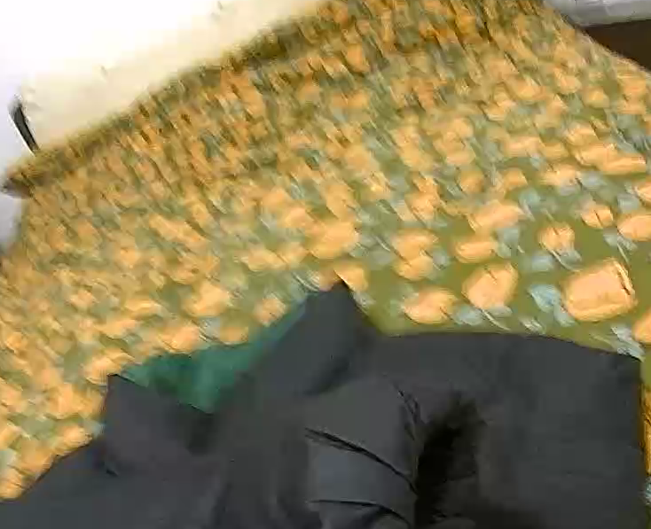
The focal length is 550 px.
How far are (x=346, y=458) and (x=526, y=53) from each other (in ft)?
3.32

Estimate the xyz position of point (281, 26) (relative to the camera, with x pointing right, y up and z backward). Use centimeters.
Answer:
(-11.5, 63.0, -132.7)

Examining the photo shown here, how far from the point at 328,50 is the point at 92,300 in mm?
834

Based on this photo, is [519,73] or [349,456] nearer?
[349,456]

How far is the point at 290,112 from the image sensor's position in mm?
1196

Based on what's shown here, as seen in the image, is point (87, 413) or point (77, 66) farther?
point (77, 66)

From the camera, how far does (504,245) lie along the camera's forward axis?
407 mm

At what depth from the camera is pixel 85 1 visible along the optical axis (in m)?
1.54

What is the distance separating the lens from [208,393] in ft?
1.19

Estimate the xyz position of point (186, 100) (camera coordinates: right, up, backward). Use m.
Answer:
(-0.359, 0.449, -1.379)

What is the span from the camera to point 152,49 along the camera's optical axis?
147.5 cm

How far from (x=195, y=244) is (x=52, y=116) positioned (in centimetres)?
123.1

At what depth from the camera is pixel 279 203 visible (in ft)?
2.42

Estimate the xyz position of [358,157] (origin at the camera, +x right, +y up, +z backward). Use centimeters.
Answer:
(4.5, 15.4, -76.7)

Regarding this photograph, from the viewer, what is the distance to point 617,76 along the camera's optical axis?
2.179 feet

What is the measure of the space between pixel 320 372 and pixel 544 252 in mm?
187

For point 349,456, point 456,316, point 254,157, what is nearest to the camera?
point 349,456

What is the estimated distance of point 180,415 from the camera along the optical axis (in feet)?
1.14

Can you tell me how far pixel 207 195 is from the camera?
97.0 centimetres

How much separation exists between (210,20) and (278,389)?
1.38 metres

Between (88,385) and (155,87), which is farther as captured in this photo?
(155,87)

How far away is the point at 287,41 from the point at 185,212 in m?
0.62

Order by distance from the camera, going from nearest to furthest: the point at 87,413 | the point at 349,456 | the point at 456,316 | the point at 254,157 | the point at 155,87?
the point at 349,456 → the point at 456,316 → the point at 87,413 → the point at 254,157 → the point at 155,87
